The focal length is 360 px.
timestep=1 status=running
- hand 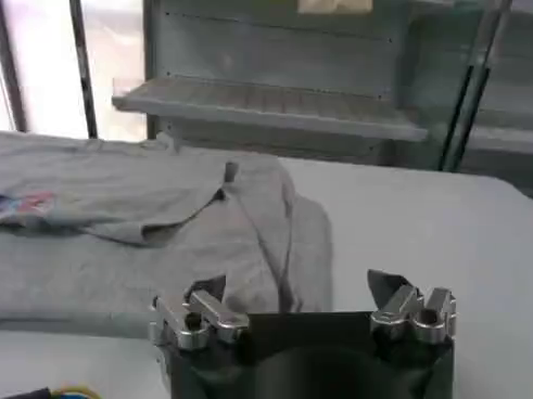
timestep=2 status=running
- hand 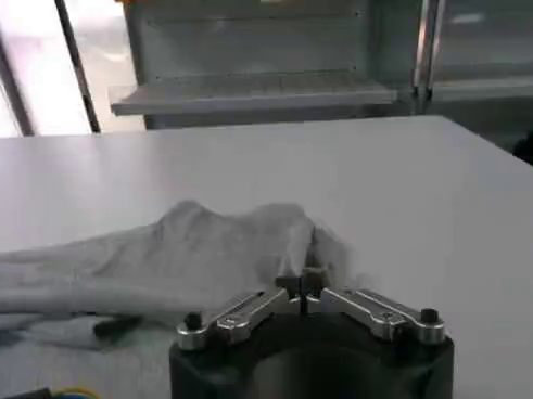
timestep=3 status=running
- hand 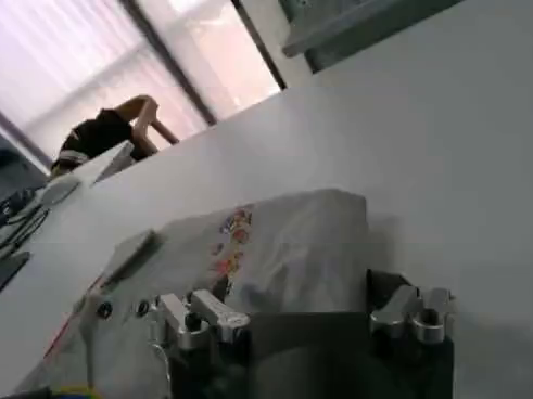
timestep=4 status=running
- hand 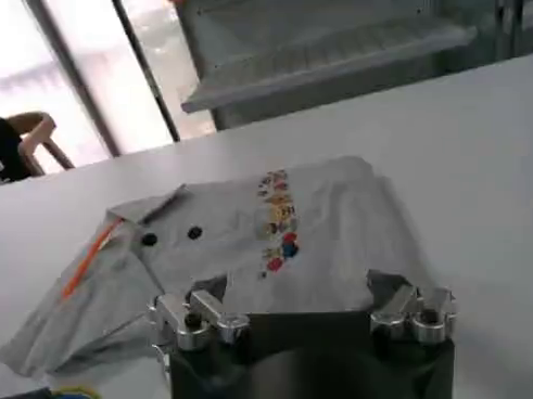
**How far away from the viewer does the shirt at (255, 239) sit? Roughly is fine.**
About 0.3 m

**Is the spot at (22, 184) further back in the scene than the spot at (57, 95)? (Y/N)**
N

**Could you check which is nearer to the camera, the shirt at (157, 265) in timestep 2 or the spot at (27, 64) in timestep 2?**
The shirt at (157, 265) in timestep 2

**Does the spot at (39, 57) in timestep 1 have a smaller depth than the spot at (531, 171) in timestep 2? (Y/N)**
N

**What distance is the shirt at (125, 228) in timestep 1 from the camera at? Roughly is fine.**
About 0.3 m

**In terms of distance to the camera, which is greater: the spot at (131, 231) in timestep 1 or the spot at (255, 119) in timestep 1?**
The spot at (255, 119) in timestep 1

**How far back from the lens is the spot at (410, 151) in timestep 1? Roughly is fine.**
About 1.2 m

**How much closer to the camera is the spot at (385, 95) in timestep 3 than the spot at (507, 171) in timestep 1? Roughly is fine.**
1.0 m

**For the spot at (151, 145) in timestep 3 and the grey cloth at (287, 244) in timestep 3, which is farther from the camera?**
The spot at (151, 145) in timestep 3

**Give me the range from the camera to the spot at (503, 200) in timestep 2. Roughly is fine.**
About 0.3 m

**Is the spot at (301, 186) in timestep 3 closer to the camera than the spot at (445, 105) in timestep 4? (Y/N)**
Y

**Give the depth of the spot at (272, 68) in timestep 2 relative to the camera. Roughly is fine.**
About 1.5 m

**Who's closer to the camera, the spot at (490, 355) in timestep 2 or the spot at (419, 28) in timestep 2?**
The spot at (490, 355) in timestep 2

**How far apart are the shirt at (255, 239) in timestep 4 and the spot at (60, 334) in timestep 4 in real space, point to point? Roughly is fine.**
About 0.2 m

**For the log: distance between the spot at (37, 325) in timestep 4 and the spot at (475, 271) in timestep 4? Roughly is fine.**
About 0.4 m

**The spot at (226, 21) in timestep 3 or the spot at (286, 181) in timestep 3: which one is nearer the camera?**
The spot at (286, 181) in timestep 3

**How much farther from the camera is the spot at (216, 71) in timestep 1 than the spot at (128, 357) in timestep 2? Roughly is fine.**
1.1 m

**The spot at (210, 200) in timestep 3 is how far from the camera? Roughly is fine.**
About 0.4 m

